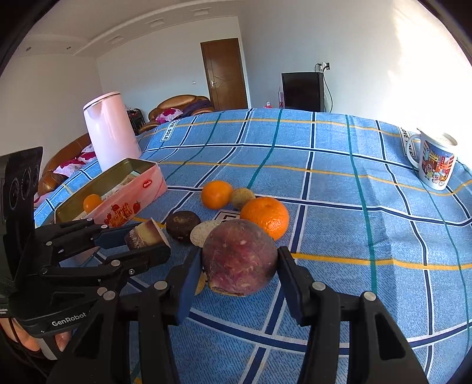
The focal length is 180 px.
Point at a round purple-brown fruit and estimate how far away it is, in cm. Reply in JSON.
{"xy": [239, 255], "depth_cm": 9.5}
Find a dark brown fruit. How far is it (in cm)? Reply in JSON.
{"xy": [180, 223], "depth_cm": 17.9}
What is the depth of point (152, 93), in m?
3.27
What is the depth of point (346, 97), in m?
1.10
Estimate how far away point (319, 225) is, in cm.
17.5
